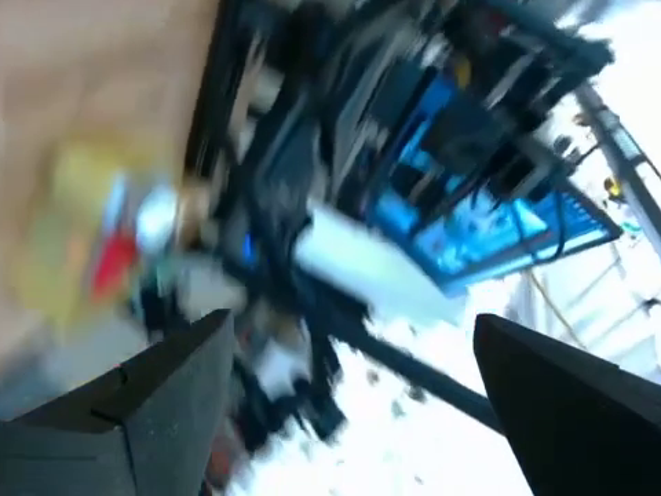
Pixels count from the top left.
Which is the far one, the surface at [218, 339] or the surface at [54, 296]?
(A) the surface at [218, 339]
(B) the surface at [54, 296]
(B) the surface at [54, 296]
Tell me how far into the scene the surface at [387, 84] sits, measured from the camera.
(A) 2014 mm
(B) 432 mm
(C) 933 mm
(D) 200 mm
(C) 933 mm
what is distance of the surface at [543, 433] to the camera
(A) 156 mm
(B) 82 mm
(B) 82 mm
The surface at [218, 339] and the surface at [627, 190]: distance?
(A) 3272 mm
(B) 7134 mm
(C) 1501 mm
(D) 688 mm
(A) 3272 mm
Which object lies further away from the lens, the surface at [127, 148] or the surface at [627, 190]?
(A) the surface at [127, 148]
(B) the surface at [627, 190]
(B) the surface at [627, 190]
